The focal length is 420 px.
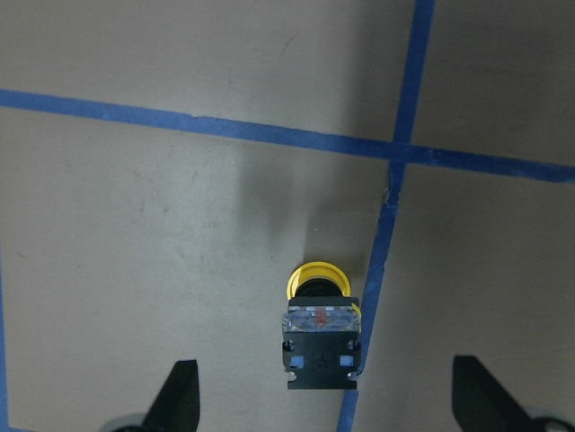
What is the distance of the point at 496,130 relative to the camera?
0.23 meters

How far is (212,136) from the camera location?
0.24m

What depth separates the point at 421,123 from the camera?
0.23 metres

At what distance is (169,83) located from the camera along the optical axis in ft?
0.76

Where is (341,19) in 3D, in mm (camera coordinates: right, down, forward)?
(27, -105, 220)

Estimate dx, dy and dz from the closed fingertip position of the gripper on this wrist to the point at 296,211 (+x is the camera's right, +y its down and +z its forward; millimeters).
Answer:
(-9, -61, 88)

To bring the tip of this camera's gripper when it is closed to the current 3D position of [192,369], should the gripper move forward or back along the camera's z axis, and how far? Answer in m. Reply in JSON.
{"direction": "back", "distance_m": 0.022}

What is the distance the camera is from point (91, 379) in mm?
285

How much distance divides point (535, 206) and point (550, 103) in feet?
0.19

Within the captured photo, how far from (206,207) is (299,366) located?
110 mm

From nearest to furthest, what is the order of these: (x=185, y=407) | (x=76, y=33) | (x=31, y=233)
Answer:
(x=185, y=407) → (x=76, y=33) → (x=31, y=233)

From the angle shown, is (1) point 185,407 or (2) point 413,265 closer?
(1) point 185,407

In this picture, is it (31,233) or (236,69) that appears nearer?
(236,69)

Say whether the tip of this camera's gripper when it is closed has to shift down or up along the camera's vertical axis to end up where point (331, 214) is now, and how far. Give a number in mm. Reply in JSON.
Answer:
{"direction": "up", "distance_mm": 59}

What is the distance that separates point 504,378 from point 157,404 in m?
0.24

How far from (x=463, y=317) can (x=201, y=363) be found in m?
0.17

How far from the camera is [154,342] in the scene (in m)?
0.28

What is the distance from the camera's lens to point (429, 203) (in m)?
0.24

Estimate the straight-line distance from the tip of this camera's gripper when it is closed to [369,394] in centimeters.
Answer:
14.0

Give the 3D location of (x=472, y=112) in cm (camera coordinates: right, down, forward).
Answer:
(10.0, -5.8, 23.0)

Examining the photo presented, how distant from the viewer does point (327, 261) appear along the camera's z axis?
10.08 inches

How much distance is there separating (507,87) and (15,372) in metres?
0.36

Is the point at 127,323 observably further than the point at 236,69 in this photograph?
Yes

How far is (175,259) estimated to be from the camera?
10.22 inches

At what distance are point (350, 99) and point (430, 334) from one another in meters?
0.15

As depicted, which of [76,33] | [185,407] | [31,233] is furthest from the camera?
[31,233]

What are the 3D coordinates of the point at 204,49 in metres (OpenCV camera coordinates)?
(-0.047, -0.091, 0.227)
